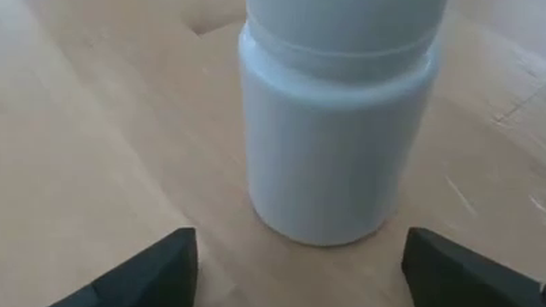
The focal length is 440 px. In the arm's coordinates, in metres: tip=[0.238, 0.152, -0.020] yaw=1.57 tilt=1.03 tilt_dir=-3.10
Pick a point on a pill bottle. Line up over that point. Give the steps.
Pill bottle: at (342, 87)
Where the gripper would land: (308, 281)
Error right in the image ≈ 0.006 m
Error up in the image ≈ 0.011 m
Image right, in the arm's axes = (cos(yaw), sin(yaw)) = (cos(1.57), sin(1.57)) = (0.001, 1.000)
Image up, in the arm's axes = (-sin(yaw), cos(yaw)) = (-1.000, 0.001)
Move = error right × image right + error up × image up = 0.006 × (0.001, 1.000) + 0.011 × (-1.000, 0.001) = (-0.011, 0.006) m
Target = tip + move = (0.238, 0.152) + (-0.011, 0.006) = (0.227, 0.158) m
Distance to move = √((-0.011)² + 0.006²) = 0.013 m
Already lined up (within 0.02 m)? 0.013 < 0.02, so yes
